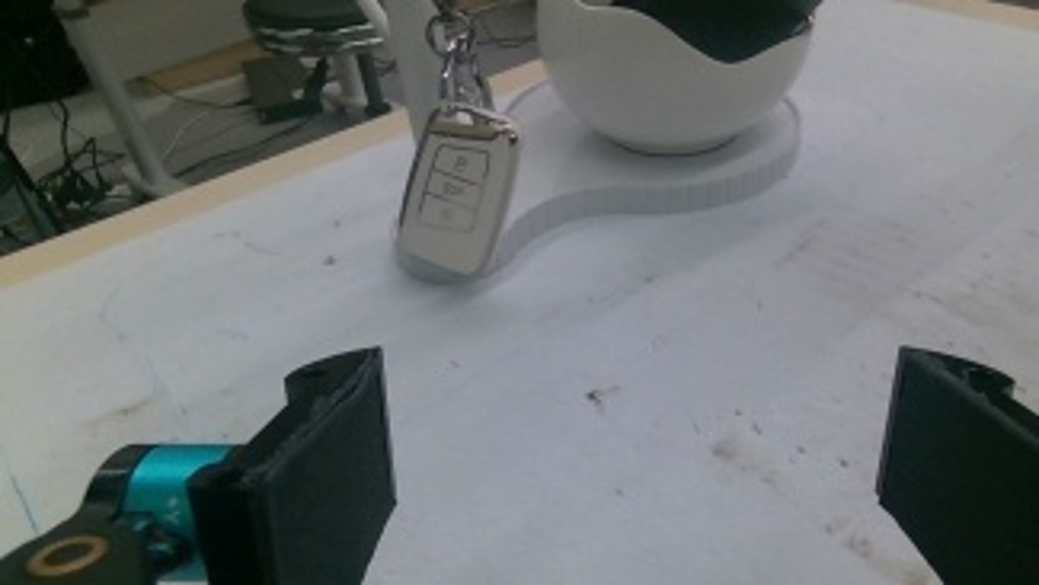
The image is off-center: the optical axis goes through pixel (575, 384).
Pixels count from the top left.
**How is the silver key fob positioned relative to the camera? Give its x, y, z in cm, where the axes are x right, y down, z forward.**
-4.8, -8.0, 28.3

